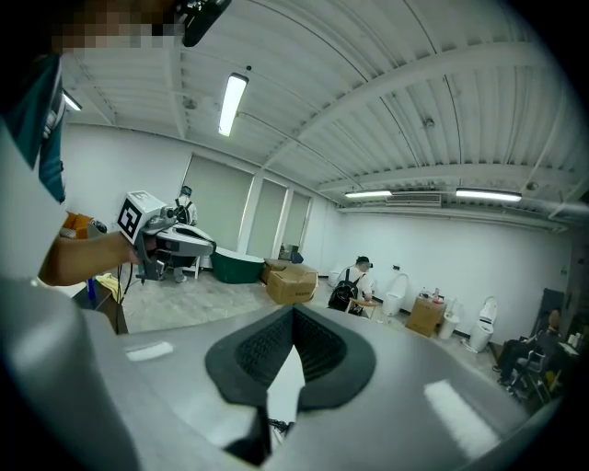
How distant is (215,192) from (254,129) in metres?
1.76

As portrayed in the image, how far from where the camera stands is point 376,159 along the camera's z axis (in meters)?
2.16

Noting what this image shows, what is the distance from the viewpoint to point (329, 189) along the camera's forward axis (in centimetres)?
378.2

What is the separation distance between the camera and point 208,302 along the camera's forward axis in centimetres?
188.6

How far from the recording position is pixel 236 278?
2842mm

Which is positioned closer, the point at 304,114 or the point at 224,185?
the point at 304,114

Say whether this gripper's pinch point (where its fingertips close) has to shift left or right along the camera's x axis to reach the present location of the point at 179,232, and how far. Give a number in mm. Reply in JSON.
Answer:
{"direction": "left", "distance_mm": 217}

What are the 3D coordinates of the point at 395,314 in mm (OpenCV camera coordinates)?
(2524, 1949, 2703)

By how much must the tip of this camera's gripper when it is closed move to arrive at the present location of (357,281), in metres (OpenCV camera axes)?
(0.893, 0.588, 1.648)

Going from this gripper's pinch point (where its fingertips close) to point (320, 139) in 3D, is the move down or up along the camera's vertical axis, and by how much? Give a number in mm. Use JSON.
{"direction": "up", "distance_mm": 1697}

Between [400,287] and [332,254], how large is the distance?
2.69m

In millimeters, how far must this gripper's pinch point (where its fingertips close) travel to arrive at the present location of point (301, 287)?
2748

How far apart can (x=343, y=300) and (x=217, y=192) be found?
346.1 cm

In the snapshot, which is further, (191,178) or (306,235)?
(306,235)

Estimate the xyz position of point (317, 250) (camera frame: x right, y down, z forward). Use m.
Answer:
(0.884, 0.546, 4.830)

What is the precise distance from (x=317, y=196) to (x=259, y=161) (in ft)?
7.45

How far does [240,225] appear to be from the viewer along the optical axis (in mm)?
3526

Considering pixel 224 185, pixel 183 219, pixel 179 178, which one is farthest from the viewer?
pixel 224 185

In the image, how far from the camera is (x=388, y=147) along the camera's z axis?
5.726 feet

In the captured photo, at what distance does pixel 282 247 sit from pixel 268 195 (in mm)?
1612

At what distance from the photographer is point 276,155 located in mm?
2616

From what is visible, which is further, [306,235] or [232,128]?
[306,235]

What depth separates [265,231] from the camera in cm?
387.8

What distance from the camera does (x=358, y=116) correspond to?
4.549 ft

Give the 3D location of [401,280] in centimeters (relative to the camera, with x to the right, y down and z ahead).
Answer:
(282.1, 116.6, 297.9)

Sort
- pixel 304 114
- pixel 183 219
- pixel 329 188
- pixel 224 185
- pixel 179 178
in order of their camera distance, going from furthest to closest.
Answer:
pixel 329 188
pixel 224 185
pixel 179 178
pixel 183 219
pixel 304 114

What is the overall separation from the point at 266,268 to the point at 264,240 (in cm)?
89.4
